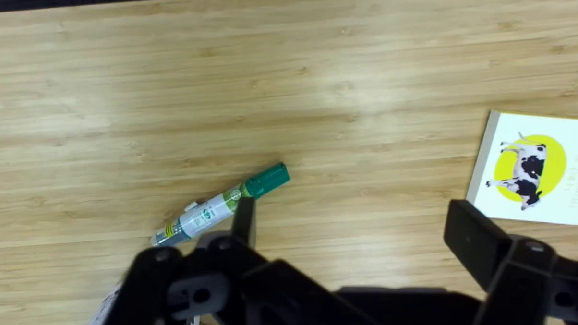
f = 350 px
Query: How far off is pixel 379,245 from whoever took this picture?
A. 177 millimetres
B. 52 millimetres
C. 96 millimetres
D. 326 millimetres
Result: D
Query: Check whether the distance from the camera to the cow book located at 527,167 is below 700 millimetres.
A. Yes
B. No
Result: A
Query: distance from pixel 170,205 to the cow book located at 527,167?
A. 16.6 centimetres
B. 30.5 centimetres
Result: B
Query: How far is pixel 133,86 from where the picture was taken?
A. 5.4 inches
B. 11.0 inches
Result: B
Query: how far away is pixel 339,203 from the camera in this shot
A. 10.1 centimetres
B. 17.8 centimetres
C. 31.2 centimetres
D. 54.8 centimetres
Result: C
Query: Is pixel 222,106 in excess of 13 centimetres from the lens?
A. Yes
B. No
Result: A
